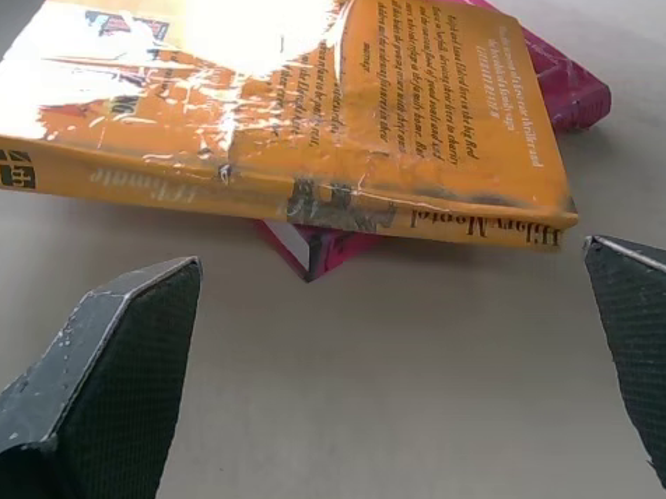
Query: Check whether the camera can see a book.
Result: yes
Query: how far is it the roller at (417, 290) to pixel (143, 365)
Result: can't see any roller
